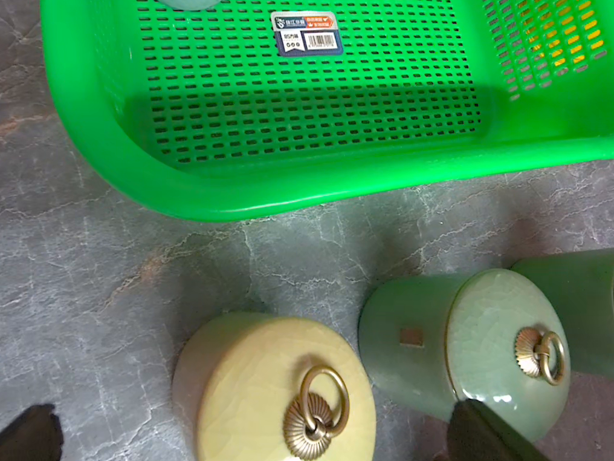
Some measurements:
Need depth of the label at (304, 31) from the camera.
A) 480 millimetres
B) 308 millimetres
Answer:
B
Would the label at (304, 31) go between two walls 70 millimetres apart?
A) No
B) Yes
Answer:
B
